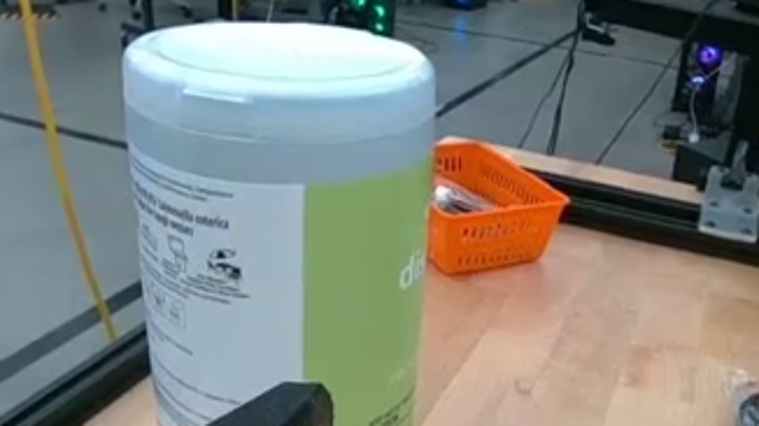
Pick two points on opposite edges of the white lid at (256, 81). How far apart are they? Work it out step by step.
True size ≈ 9.8 cm
Endpoints: (123, 78), (431, 87)
Size in pixels = √((431 − 123)² + (87 − 78)²) = 308 px
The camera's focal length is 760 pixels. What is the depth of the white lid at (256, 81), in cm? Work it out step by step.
Distance = focal length × true size ÷ size in pixels = 760 × 9.8 ÷ 308 = 24.2 cm
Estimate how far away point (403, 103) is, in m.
0.248
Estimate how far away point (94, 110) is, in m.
3.432
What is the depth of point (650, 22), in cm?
120.6
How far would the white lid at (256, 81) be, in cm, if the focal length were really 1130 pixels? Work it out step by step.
Distance = focal length × true size ÷ size in pixels = 1130 × 9.8 ÷ 308 = 36.0 cm
